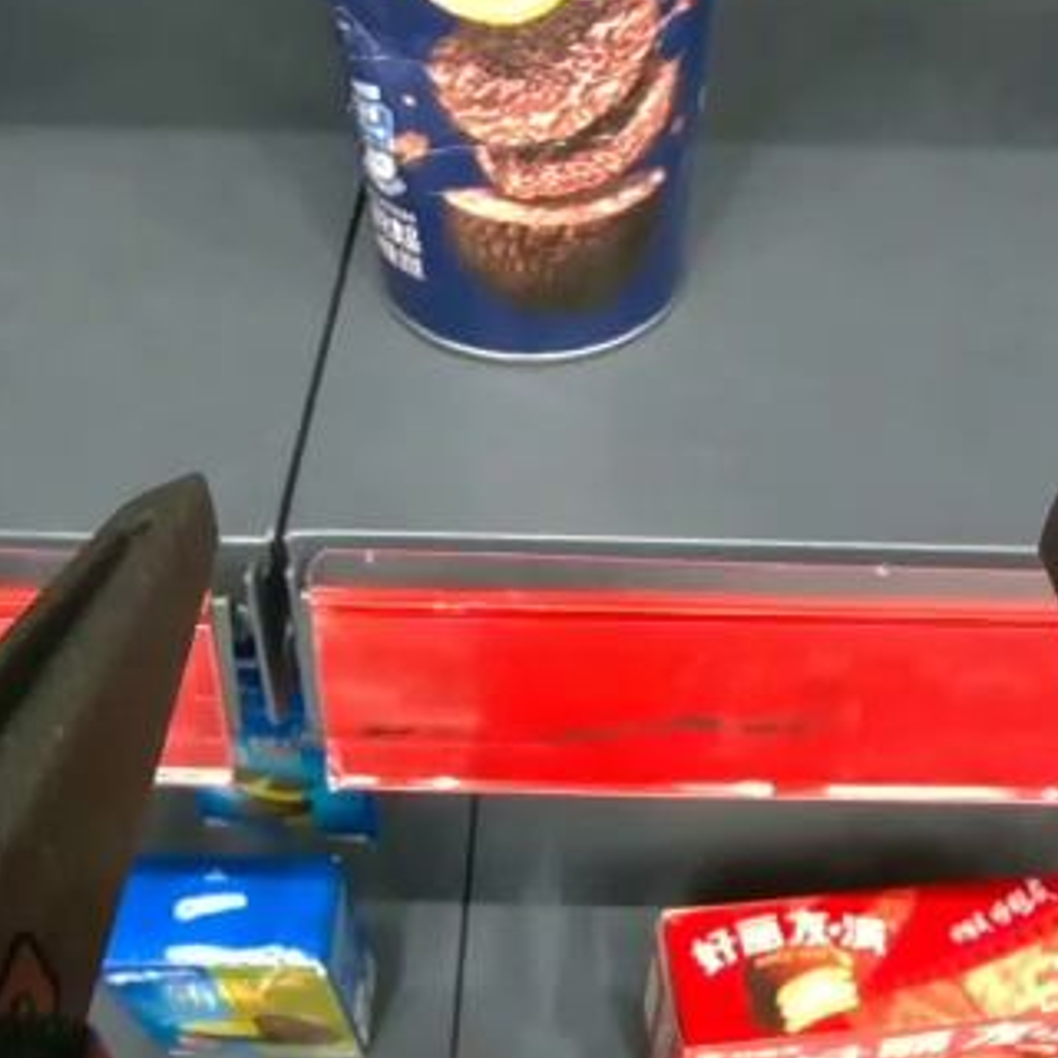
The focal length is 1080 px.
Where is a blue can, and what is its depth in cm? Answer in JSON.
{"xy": [524, 54], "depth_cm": 17.7}
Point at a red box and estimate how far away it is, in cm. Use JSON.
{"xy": [1010, 980], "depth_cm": 44.7}
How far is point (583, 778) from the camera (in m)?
0.202
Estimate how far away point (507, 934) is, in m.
0.564
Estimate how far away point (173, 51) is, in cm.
30.8
